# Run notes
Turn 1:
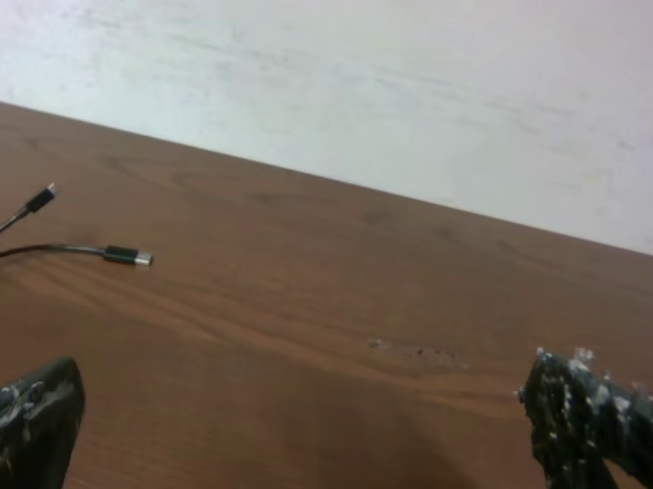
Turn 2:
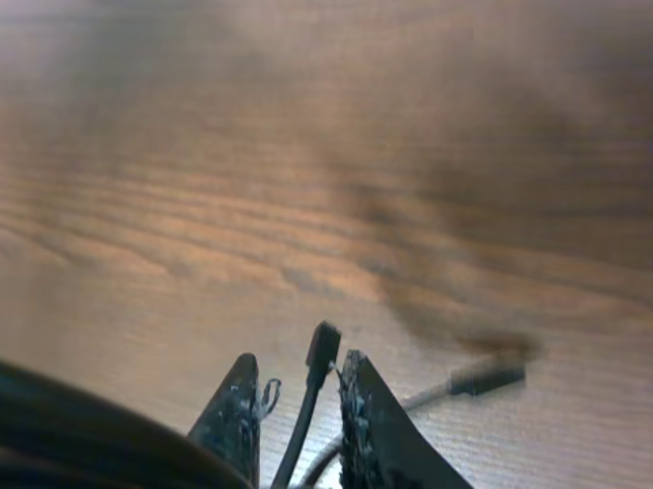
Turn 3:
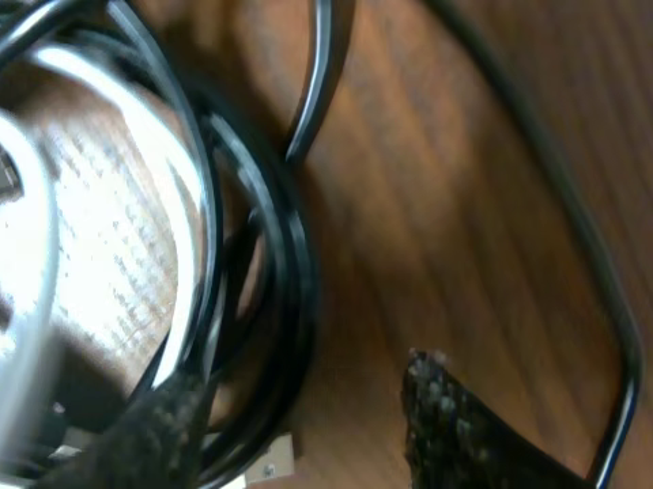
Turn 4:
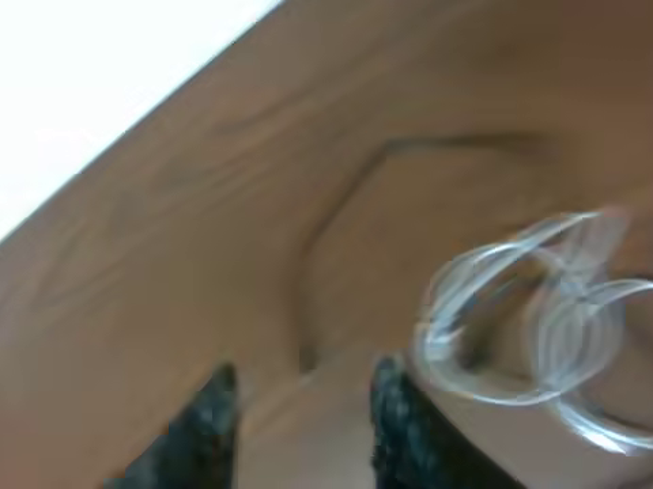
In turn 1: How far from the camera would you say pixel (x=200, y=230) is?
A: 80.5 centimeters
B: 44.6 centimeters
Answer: B
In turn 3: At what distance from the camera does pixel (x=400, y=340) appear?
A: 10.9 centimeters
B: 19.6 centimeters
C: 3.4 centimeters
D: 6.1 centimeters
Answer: A
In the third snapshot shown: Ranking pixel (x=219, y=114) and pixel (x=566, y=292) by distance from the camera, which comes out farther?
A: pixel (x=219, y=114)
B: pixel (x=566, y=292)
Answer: B
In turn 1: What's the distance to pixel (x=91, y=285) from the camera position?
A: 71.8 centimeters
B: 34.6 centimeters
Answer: B
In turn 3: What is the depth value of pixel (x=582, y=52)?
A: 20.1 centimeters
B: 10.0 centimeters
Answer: B
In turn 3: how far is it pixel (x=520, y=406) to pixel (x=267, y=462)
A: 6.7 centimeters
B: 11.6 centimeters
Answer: A
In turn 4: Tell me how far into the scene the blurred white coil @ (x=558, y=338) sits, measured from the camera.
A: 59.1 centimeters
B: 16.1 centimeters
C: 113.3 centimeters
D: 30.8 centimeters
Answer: D
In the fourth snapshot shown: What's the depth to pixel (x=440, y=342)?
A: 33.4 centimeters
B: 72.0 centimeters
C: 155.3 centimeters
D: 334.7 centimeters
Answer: A
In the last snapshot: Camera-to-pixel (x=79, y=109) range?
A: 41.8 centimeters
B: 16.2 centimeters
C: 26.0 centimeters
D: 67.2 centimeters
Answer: A
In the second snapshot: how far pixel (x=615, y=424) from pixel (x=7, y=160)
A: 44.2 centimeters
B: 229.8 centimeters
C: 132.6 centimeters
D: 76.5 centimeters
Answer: A
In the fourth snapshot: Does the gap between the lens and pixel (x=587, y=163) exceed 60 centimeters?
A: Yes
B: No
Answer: B
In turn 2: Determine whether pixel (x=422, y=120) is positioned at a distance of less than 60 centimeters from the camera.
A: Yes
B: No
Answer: A
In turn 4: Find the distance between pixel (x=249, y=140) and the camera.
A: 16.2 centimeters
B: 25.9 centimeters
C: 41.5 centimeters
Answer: C
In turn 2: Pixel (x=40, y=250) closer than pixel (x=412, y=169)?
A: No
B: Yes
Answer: A
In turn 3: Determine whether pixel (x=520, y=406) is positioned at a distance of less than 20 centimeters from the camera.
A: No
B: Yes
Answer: B
